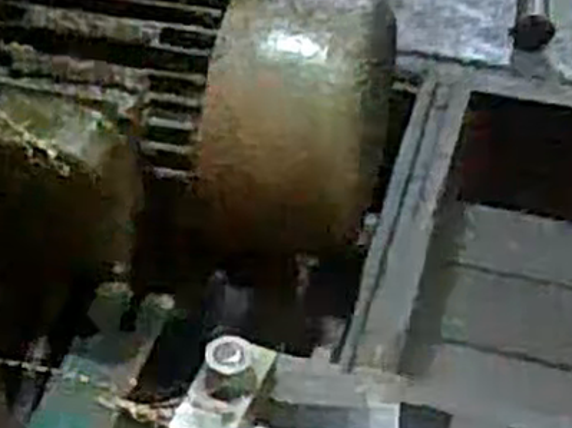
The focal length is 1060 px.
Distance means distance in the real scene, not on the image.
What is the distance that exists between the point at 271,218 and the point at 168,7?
25.2cm

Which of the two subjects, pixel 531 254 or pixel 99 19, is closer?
pixel 99 19

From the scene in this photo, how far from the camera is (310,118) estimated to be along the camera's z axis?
0.583m

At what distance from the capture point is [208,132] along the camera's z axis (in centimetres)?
58.6

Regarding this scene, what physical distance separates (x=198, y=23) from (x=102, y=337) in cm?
20.3

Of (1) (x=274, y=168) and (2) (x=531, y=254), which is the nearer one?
(1) (x=274, y=168)

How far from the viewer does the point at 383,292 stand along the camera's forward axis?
2.014 ft

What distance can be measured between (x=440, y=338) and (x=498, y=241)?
102mm

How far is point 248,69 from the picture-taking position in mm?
584

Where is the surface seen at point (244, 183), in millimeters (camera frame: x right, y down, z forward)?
(-23, -17, 591)

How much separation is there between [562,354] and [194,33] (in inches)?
12.94

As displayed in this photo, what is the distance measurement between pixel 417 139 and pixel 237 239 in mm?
176

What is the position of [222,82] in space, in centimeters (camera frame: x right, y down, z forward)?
(-3.5, -7.3, 58.5)

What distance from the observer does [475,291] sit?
75.2 cm

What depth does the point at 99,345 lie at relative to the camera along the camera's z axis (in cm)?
64.5

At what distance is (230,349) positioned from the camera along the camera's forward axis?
43.2 cm

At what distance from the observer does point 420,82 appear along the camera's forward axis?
0.789 meters

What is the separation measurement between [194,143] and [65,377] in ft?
0.532

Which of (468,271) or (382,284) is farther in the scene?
(468,271)

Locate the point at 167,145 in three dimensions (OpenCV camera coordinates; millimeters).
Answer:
(-68, -39, 598)

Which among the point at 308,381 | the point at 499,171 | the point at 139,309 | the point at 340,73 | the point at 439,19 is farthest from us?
the point at 439,19

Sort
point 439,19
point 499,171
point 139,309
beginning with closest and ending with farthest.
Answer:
point 139,309 < point 499,171 < point 439,19

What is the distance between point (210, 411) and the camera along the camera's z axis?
1.391 feet
